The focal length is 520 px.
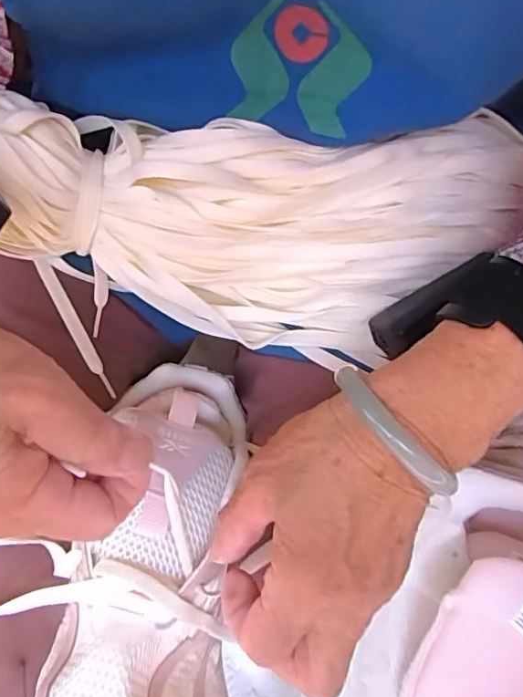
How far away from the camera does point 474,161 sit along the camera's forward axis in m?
0.280

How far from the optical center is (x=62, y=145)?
257mm

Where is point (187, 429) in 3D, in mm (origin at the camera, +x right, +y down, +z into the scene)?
(-43, 45, 296)

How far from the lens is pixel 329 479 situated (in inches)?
8.25

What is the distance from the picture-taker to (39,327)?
0.990ft

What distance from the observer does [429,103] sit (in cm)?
23.3

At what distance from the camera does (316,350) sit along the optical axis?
30.7 cm

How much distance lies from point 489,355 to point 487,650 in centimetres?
17.2

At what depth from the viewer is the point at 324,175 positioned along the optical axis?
0.846 feet

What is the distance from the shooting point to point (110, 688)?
0.238 meters

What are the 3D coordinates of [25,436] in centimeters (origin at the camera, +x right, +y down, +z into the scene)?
(-8.8, 3.2, 18.7)

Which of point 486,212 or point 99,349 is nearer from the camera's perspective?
point 486,212

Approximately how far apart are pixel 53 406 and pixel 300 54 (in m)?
0.194

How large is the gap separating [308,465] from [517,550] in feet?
0.637

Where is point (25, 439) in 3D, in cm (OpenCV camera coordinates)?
(-8.8, 3.4, 18.8)

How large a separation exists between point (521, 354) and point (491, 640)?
0.555 feet

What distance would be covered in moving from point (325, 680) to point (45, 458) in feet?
0.468

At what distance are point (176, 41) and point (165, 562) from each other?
0.257 meters

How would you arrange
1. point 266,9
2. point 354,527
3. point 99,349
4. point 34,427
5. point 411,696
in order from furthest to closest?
point 99,349 → point 411,696 → point 266,9 → point 354,527 → point 34,427

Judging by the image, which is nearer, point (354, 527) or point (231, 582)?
point (354, 527)

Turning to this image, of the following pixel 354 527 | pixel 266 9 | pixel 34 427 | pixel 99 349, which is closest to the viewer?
pixel 34 427

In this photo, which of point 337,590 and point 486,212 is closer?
point 337,590

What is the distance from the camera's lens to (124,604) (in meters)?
0.254
